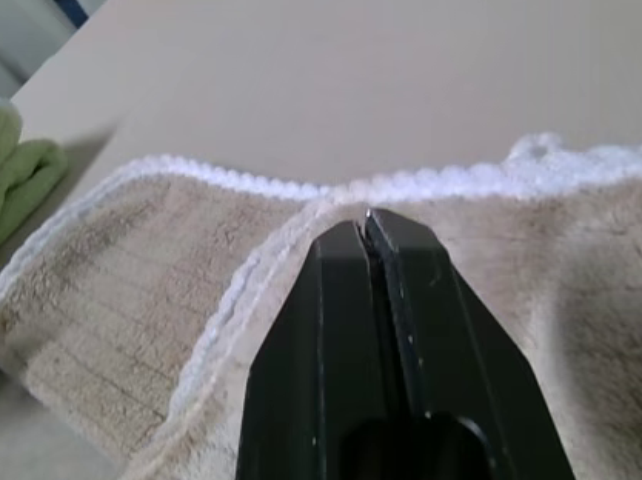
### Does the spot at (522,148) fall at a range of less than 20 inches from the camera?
yep

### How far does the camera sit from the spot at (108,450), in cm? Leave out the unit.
19.2

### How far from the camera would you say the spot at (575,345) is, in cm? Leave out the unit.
10.8

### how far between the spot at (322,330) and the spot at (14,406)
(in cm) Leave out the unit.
22.5

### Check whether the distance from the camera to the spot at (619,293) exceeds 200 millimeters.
nope

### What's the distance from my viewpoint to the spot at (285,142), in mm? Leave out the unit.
267

